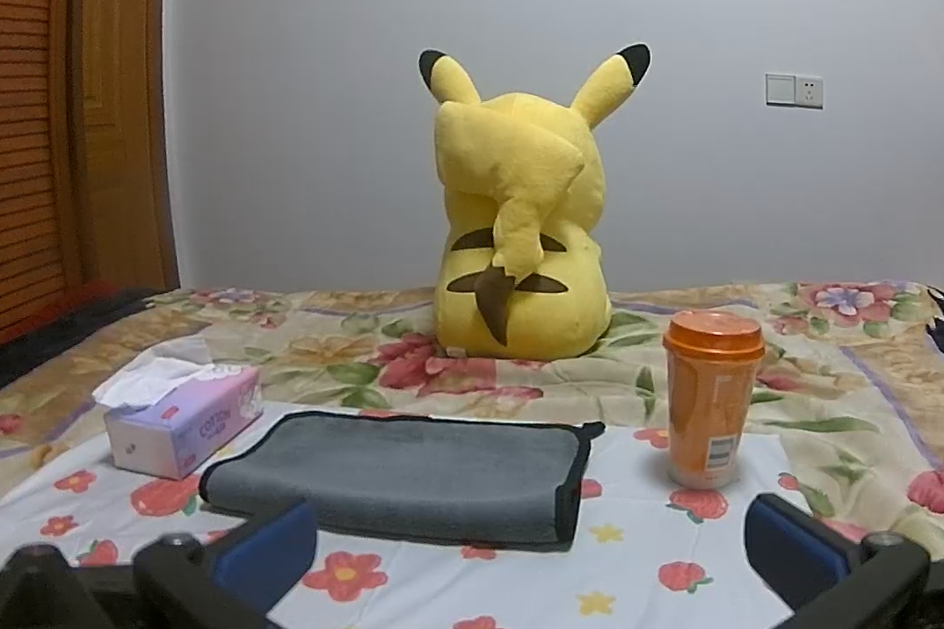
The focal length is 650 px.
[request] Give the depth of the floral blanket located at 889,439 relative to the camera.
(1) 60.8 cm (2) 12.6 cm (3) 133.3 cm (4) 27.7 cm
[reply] 1
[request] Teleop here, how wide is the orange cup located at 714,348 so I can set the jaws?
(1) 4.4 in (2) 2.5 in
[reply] 2
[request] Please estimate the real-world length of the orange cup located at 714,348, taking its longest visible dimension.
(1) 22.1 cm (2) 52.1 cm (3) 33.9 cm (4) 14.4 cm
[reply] 4
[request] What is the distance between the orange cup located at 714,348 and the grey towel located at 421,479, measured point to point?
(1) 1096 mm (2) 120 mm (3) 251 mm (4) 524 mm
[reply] 3
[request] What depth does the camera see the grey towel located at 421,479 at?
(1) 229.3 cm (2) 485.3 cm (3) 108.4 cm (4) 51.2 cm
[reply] 4
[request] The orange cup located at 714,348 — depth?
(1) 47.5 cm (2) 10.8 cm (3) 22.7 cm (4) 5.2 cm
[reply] 1
